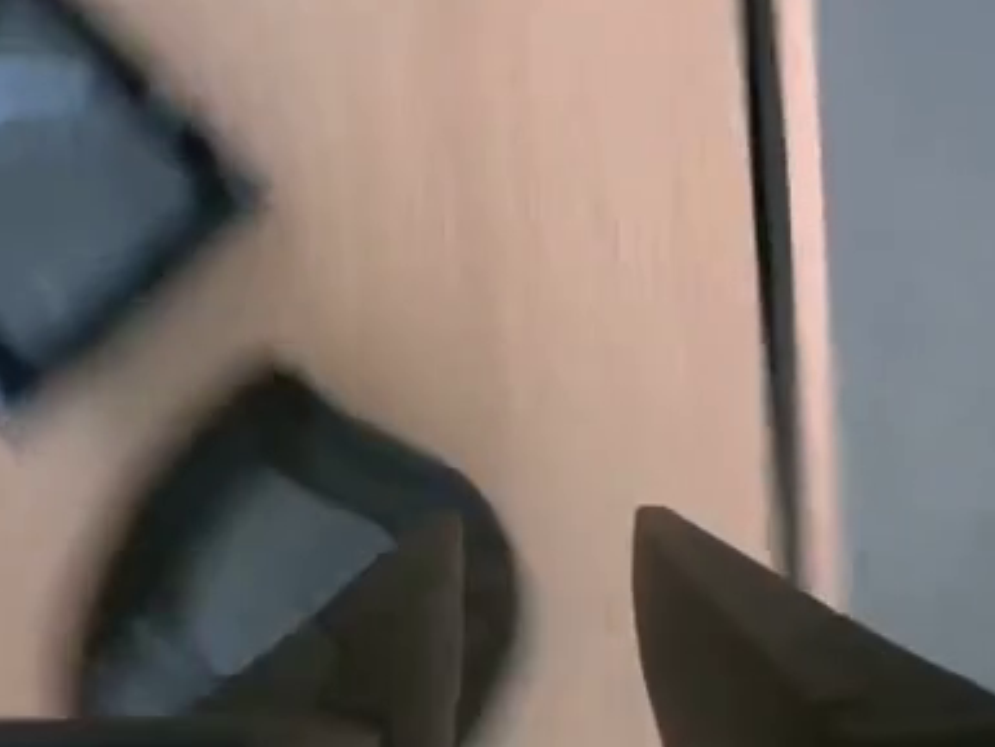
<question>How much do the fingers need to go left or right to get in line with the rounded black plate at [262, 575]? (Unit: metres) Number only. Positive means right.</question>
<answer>-0.058</answer>
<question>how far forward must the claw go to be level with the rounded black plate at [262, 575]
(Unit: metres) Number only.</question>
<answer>0.064</answer>
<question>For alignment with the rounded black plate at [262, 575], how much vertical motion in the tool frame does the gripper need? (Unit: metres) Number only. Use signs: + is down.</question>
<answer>0.045</answer>
